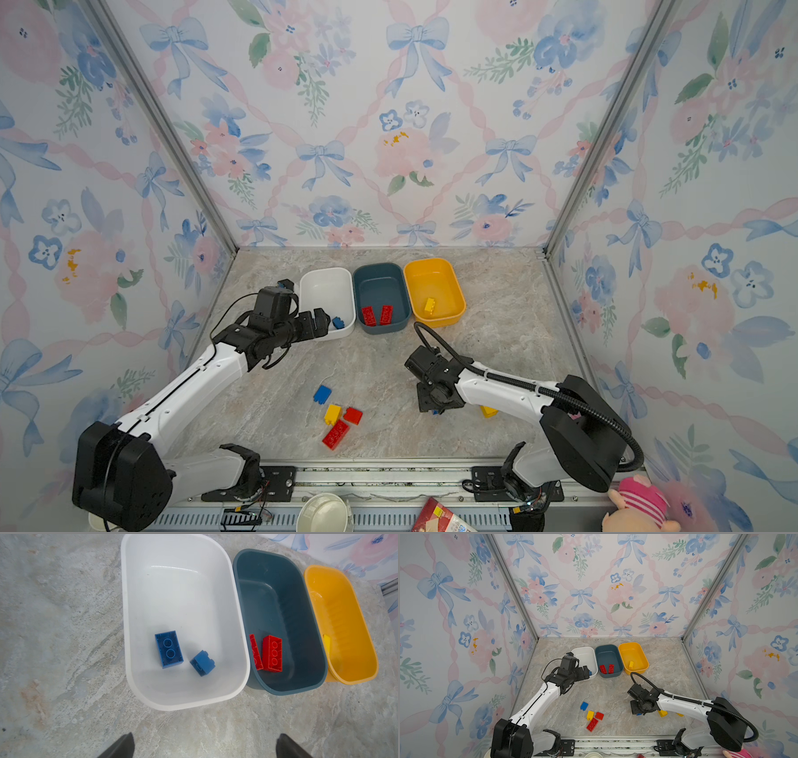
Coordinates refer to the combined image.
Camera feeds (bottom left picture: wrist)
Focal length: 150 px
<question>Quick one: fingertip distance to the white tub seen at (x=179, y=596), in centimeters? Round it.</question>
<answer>Close to 24 cm.</answer>
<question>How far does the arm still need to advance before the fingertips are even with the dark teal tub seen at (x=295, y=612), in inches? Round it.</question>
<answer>About 10 in, forward only.</answer>
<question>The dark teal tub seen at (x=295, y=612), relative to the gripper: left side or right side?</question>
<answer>Easy: right.</answer>
